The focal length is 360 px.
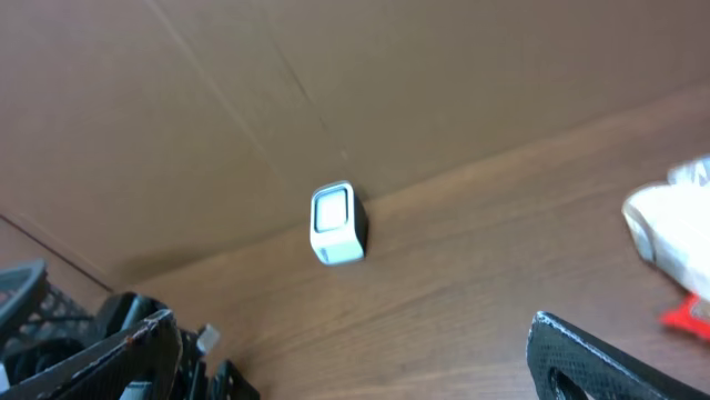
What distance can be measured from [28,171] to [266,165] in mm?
538

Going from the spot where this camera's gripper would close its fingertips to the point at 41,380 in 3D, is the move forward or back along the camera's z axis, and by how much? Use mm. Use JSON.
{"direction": "back", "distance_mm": 35}

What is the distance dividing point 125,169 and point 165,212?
130mm

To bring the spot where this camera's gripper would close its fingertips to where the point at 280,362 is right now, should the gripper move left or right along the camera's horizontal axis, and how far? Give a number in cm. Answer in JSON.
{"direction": "left", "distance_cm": 11.2}

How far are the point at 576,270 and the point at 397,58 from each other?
397 mm

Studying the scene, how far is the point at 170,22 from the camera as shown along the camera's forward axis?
560mm

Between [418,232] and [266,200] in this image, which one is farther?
[266,200]

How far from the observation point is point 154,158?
731 mm

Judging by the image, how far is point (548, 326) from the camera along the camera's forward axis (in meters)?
0.085

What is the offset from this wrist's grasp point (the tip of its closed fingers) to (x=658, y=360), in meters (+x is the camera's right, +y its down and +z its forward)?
(0.302, 0.125, 0.256)

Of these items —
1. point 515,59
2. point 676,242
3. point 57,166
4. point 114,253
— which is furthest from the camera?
point 114,253

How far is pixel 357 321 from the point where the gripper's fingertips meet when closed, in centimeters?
48.3

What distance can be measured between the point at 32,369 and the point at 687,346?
2.069 feet

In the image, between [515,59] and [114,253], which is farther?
[114,253]

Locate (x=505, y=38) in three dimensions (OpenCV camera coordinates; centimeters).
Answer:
(23.3, -24.3, 54.2)

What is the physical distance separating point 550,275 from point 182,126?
660 millimetres

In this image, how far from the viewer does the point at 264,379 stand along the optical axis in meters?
0.556

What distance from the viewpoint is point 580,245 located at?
1.542ft

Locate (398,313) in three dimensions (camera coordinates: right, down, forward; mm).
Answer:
(69, 169, 528)

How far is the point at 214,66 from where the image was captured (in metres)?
0.600

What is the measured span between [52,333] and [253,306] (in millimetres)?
308

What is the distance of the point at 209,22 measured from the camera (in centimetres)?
55.6

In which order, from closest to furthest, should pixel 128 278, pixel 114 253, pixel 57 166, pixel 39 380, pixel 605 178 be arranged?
pixel 39 380 → pixel 605 178 → pixel 57 166 → pixel 114 253 → pixel 128 278

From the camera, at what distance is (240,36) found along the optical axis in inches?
22.30

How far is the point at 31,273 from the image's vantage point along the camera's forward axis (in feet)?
1.850

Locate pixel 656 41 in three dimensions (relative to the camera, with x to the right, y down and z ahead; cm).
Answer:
(45.5, -23.4, 53.3)

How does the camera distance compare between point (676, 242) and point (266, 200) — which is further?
point (266, 200)
